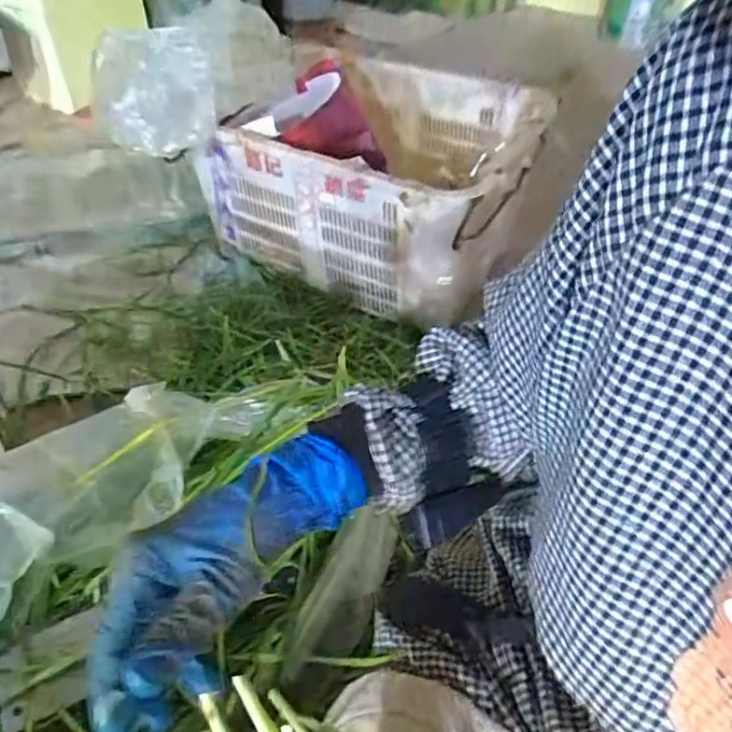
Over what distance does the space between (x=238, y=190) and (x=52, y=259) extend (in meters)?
0.463

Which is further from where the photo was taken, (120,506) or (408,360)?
(408,360)

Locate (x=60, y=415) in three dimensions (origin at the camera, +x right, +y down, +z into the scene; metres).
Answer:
(-0.533, 0.085, 1.030)

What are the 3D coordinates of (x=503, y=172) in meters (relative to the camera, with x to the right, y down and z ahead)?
(0.236, -0.331, 1.011)

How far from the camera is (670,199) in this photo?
8.36 inches

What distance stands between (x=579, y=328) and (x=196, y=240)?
132.2 centimetres

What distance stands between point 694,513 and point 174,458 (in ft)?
1.810

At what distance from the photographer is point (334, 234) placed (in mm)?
1167

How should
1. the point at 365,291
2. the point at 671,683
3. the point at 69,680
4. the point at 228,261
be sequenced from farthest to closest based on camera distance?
the point at 228,261 > the point at 365,291 > the point at 69,680 > the point at 671,683

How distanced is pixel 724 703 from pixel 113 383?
1.045m

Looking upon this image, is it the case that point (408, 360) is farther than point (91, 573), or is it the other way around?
point (408, 360)

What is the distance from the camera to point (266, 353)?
108.2cm

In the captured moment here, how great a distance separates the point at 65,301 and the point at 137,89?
1.513 feet

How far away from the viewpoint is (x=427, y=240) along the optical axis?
3.378 ft

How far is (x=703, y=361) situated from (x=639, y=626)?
0.120 meters

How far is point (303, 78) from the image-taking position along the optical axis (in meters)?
1.290

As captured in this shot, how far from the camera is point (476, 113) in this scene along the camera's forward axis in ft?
4.356

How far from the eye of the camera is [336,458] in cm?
33.5

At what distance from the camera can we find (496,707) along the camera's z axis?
33.5cm

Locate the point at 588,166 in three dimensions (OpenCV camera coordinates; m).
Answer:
(0.094, -0.085, 0.251)

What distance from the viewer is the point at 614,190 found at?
232mm

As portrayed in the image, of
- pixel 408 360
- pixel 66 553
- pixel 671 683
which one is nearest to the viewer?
pixel 671 683

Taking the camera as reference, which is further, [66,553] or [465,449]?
[66,553]
